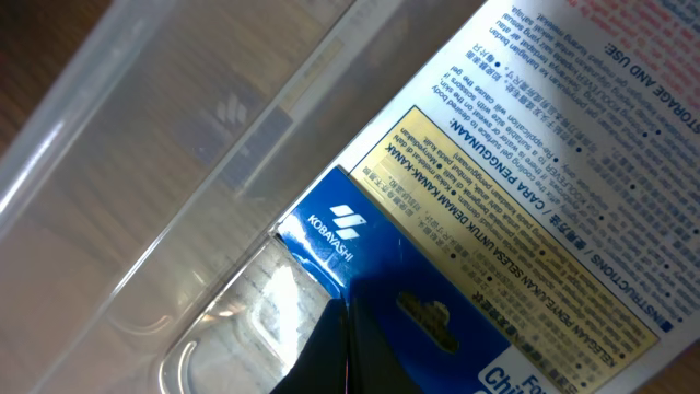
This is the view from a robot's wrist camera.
- more remote of the point at <479, 174> and the point at <269, 270>: point at <269, 270>
- point-to-point distance the point at <266, 155>–the point at <269, 270> (inches): 1.8
- distance from camera to the point at <516, 46> (inches): 3.5
